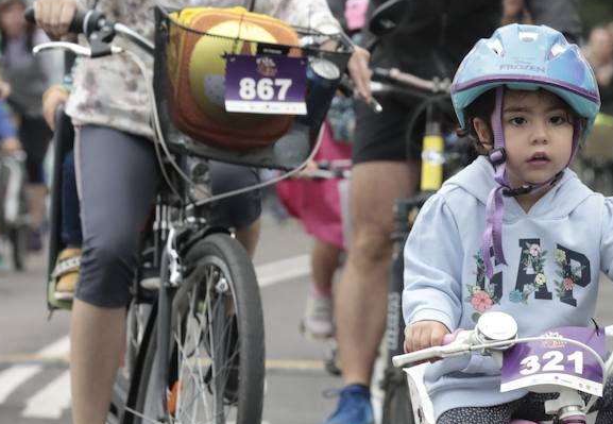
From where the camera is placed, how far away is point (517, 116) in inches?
379

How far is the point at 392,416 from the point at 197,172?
2840 millimetres

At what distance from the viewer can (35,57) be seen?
1554 inches

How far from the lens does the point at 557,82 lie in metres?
9.39

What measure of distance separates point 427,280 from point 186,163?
105 inches

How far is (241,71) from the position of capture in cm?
1146

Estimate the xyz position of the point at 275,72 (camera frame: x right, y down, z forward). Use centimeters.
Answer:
(-7, -31, 1153)

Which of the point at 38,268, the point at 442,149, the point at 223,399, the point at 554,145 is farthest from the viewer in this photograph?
the point at 38,268

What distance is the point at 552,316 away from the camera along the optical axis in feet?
31.0

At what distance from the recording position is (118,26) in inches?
451

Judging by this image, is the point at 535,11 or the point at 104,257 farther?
the point at 535,11

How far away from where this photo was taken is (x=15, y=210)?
126ft

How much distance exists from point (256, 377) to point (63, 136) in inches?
73.9

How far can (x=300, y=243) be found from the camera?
44.4 m

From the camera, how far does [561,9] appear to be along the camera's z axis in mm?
15618

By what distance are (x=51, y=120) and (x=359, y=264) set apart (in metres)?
3.14

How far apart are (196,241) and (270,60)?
51 cm

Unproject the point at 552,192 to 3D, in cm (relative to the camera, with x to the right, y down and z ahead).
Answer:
(46, -4, 971)

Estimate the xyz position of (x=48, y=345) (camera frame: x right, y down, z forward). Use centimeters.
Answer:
(-122, 63, 2469)

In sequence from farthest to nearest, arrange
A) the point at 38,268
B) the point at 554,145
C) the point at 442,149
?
the point at 38,268, the point at 442,149, the point at 554,145

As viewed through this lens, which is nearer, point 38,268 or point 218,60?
point 218,60

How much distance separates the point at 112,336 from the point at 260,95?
0.97m

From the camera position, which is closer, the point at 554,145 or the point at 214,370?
the point at 554,145
